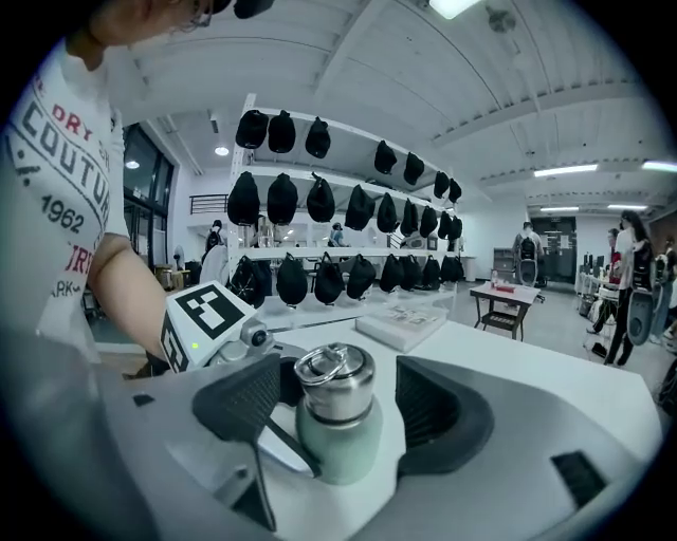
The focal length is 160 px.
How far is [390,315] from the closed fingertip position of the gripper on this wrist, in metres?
0.379

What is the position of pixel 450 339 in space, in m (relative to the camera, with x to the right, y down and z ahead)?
(0.283, 0.159, 0.342)

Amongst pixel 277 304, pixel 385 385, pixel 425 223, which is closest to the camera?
pixel 385 385

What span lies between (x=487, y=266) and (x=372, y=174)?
4356 millimetres

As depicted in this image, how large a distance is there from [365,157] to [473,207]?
444.9 centimetres

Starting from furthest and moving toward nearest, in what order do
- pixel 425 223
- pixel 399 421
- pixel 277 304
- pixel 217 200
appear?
1. pixel 217 200
2. pixel 425 223
3. pixel 277 304
4. pixel 399 421

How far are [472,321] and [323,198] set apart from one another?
246.0cm

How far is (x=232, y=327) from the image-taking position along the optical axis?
0.121 meters

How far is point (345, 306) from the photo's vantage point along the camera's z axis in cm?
96.2

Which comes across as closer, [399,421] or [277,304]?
[399,421]

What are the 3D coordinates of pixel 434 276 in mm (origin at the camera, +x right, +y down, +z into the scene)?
(748, -6, 1141)

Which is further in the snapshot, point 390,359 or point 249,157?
point 249,157

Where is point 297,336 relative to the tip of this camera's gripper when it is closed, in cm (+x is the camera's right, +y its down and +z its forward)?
(-10.2, 10.8, 30.4)

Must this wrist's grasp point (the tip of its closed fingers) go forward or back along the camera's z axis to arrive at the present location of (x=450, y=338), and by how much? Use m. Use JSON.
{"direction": "forward", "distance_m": 0.240}

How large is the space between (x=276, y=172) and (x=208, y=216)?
617.7cm

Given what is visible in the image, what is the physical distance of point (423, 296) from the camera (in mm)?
1280

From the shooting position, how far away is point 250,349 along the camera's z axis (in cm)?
12.8

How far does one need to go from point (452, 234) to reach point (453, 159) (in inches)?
86.82

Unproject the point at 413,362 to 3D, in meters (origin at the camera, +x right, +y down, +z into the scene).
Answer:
(0.041, 0.047, 0.077)

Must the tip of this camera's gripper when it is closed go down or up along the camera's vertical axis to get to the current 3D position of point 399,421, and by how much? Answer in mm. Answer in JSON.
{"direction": "down", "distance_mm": 140}

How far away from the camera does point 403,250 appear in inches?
42.91

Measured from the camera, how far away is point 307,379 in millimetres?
80

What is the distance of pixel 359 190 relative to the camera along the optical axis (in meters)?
0.844

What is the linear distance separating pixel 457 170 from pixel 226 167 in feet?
23.231

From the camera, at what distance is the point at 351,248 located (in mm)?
920

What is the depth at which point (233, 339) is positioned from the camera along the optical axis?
0.120 meters
